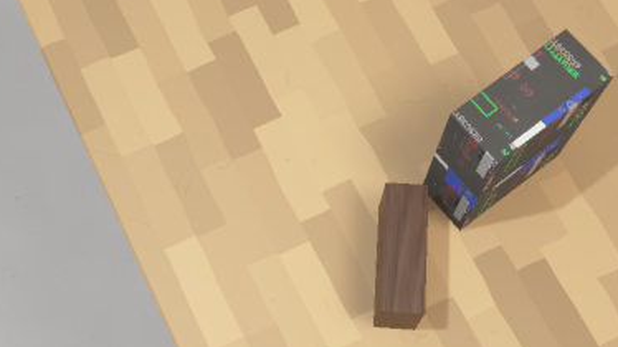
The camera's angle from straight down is 23 deg.
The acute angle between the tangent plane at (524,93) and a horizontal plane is 0 deg.
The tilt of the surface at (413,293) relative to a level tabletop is 0 deg.
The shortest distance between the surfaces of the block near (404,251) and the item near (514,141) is 0.011 m.
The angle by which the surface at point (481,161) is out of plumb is 1 deg.
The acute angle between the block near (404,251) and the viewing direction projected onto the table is 1 deg.
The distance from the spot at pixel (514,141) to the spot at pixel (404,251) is 0.100 m.
